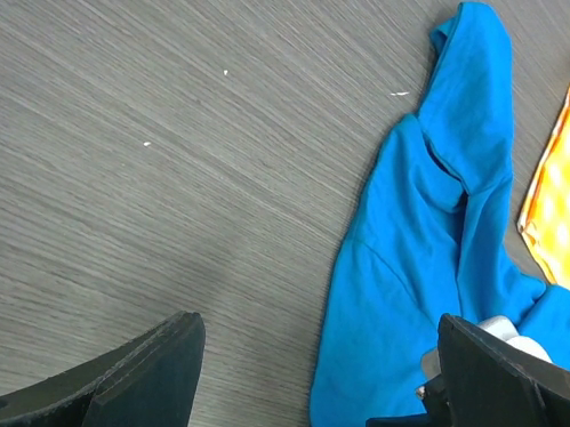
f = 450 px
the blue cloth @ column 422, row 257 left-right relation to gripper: right
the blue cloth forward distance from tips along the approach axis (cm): 16.3
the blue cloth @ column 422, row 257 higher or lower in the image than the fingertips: higher
